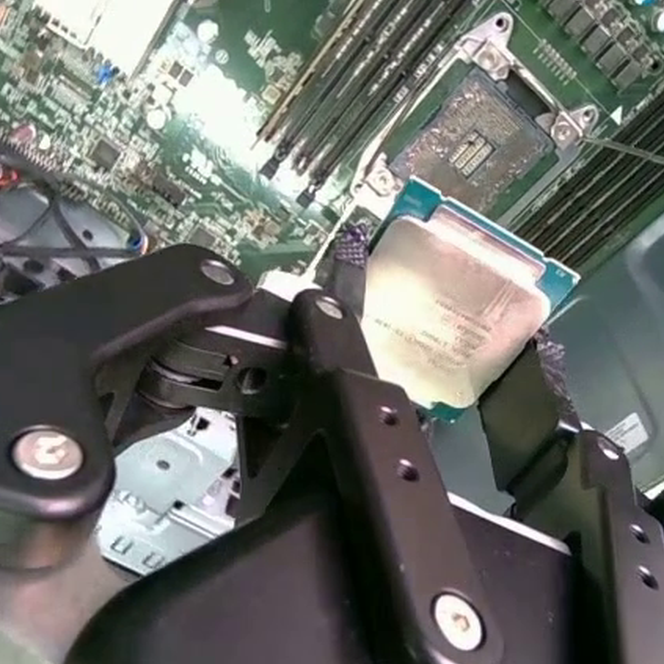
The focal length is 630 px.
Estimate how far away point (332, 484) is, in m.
0.083
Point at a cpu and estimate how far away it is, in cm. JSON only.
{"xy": [452, 311], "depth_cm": 14.2}
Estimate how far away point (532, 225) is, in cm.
30.6
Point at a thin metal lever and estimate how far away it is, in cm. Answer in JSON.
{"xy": [639, 151], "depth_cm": 28.5}
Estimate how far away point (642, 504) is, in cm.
11.4
